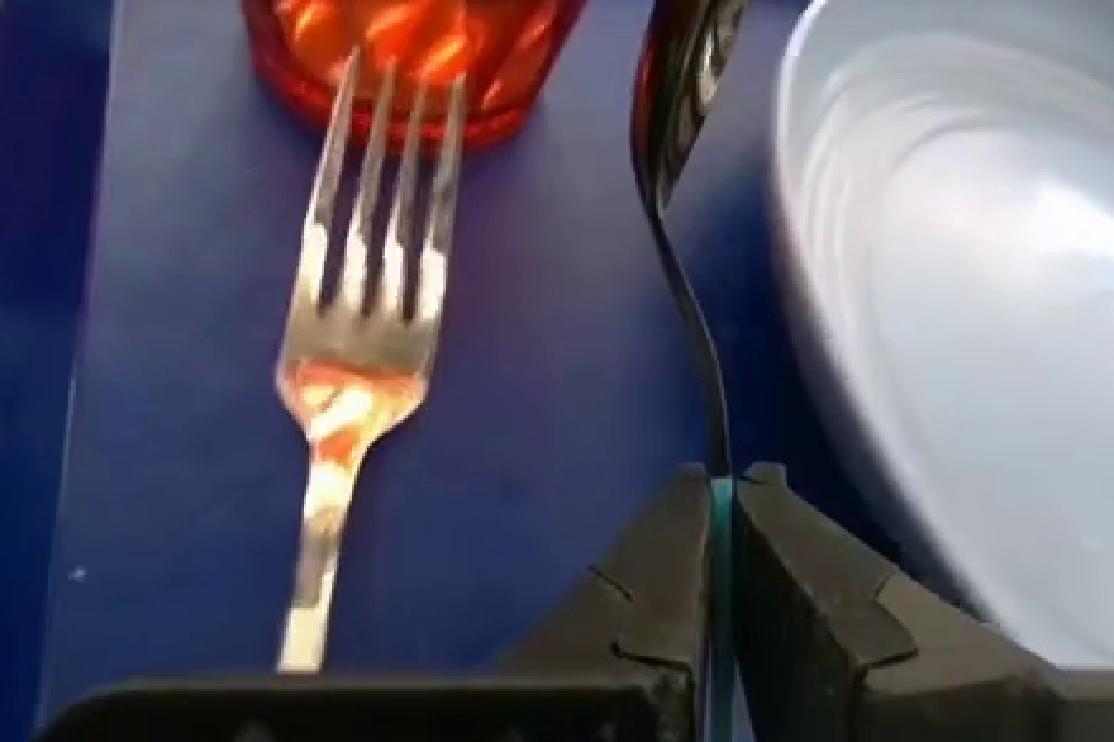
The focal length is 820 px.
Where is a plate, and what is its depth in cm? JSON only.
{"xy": [1110, 272], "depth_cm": 23.4}
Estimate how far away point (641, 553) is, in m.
0.077
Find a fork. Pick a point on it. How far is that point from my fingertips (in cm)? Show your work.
Where the fingertips would meet: pixel (719, 500), depth ≈ 11.0 cm
Fork: pixel (363, 333), depth ≈ 14.5 cm
Forward = object depth − fingertip depth = 14.5 − 11.0 = 3.5 cm
Right of the fingertips ≈ -6.0 cm
Down from the fingertips ≈ -2.3 cm
Distance = √(forward² + right² + down²) = √(3.5² + (-6.0)² + (-2.3)²) = 7.3 cm
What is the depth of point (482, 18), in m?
0.155
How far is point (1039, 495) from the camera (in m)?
0.183
